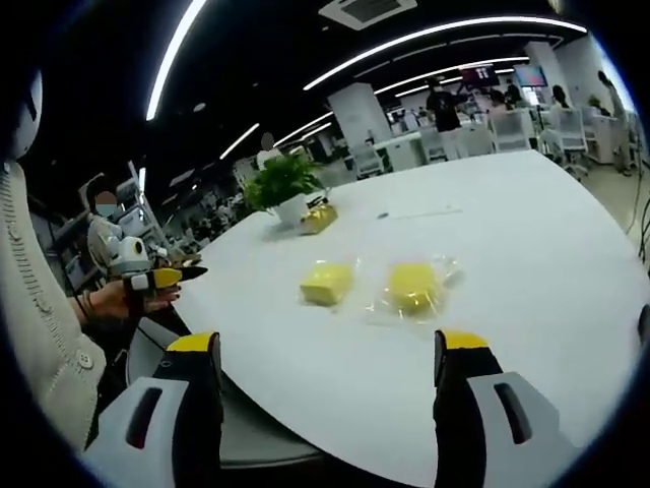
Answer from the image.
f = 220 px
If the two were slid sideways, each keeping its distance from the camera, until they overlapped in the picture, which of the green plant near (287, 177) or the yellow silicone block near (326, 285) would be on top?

The yellow silicone block.

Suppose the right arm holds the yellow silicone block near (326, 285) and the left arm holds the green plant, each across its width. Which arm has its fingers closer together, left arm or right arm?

Right arm.

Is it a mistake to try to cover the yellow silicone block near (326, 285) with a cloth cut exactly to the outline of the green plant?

No.

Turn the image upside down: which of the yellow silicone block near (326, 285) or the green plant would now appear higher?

The yellow silicone block.

